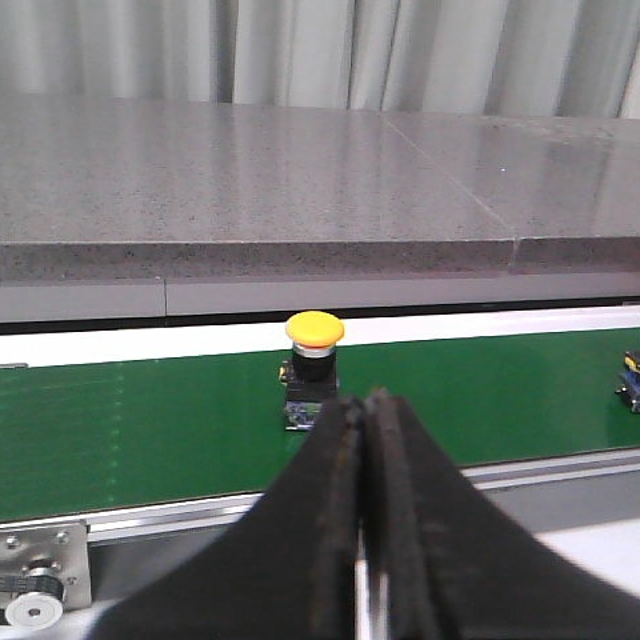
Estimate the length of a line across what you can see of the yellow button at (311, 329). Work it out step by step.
Actual size ≈ 3.6 cm
Edge pixels: (287, 329), (343, 329)
Size in the image = 343 − 287 = 56 px
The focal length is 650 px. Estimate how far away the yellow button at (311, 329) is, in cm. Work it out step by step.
Distance from the camera = focal length × actual size / size in the image = 650 × 3.6 / 56 = 41.8 cm
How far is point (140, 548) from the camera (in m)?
0.418
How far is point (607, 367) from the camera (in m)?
0.537
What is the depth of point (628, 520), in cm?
48.6
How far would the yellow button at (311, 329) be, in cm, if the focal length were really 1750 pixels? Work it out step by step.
Distance from the camera = focal length × actual size / size in the image = 1750 × 3.6 / 56 = 112.5 cm
